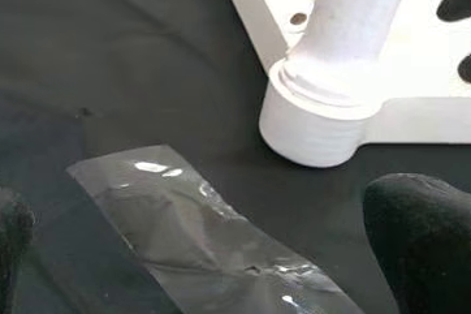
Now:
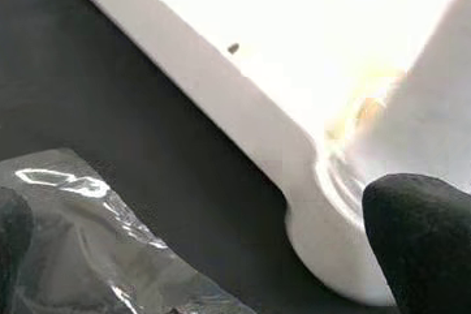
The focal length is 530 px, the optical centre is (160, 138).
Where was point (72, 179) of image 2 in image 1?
[170, 168]
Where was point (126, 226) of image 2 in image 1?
[214, 205]
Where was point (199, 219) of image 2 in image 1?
[276, 201]
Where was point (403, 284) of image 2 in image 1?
on the gripper
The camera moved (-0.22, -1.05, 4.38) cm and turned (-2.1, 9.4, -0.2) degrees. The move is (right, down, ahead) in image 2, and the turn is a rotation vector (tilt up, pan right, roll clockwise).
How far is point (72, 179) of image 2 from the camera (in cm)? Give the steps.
Match in image 1: (170, 168)
Lens distortion: small
With the camera's turn undone = (170, 168) rotated by (2.1, -9.4, 0.2) degrees = (82, 149)
Disparity in y = 149 - 179 = -30 px
Pixels from centre = 149 - 138 = 11 px
Depth = (focal length * move down - pixels from centre * move ahead) / disparity = (530 * (-1.05) - 11 * 4.38) / (-30) = (-556.5 - 48.18) / (-30) = -604.68 / (-30) = 20.2 cm
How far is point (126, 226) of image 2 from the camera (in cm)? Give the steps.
Match in image 1: (214, 205)
Lens distortion: small
With the camera's turn undone = (214, 205) rotated by (2.1, -9.4, 0.2) degrees = (127, 185)
Disparity in y = 185 - 226 = -41 px
Pixels from centre = 185 - 138 = 47 px
Depth = (focal length * move down - pixels from centre * move ahead) / disparity = (530 * (-1.05) - 47 * 4.38) / (-41) = (-556.5 - 205.86) / (-41) = -762.36 / (-41) = 18.6 cm
